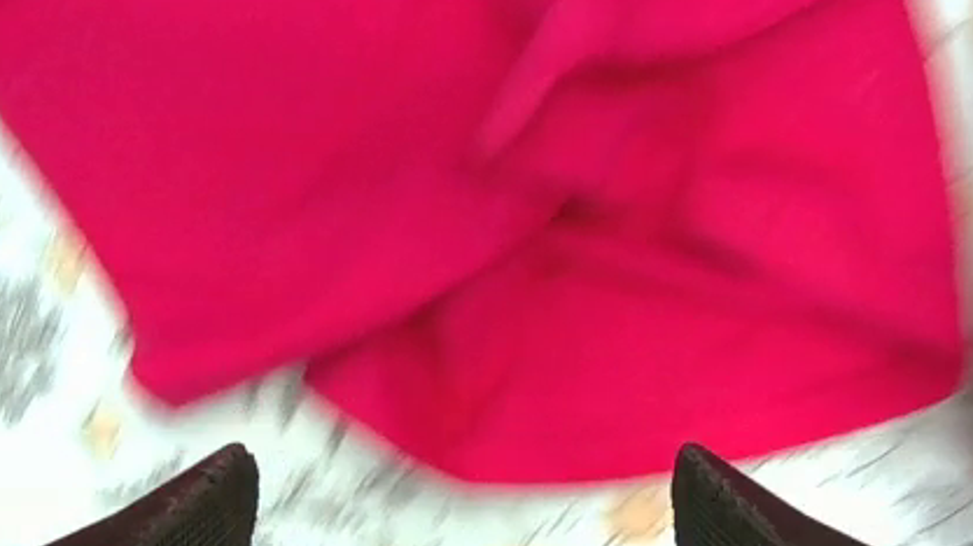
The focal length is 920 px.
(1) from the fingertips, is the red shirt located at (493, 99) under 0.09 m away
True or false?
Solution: False
